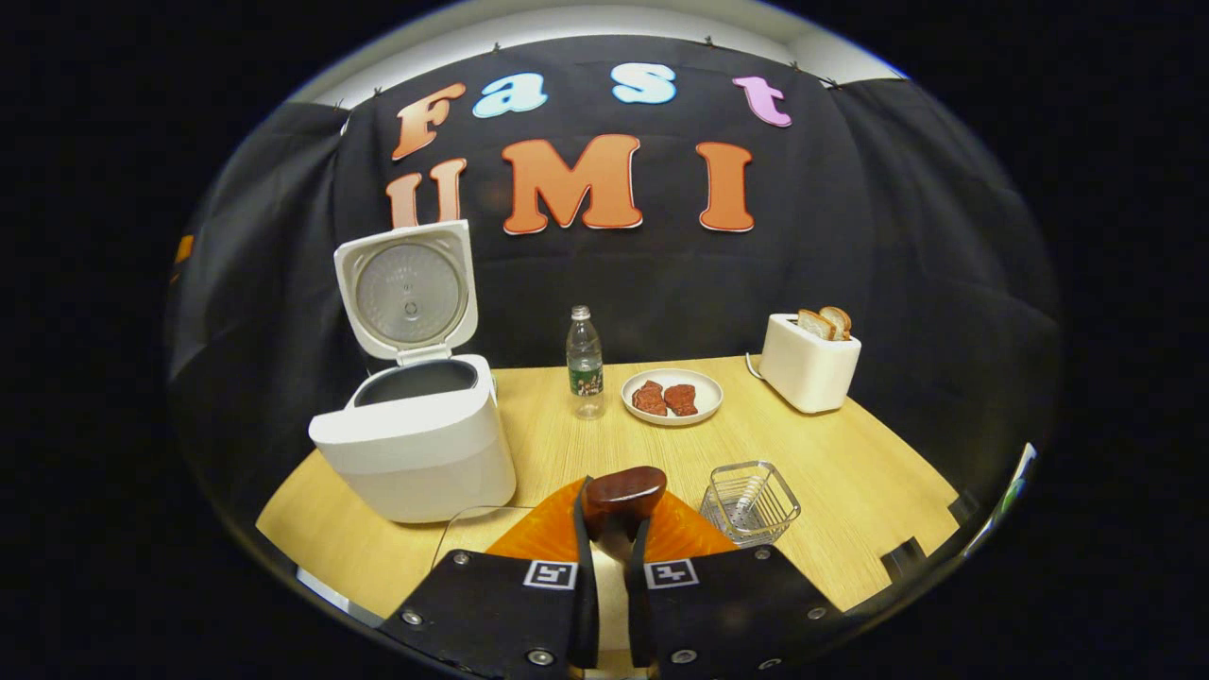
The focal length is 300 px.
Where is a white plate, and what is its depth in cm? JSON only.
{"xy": [669, 376], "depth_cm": 66.9}
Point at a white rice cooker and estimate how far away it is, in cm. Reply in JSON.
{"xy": [413, 442], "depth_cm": 22.7}
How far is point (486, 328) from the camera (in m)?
0.82
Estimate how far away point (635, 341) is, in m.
0.84
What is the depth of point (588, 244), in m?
0.73
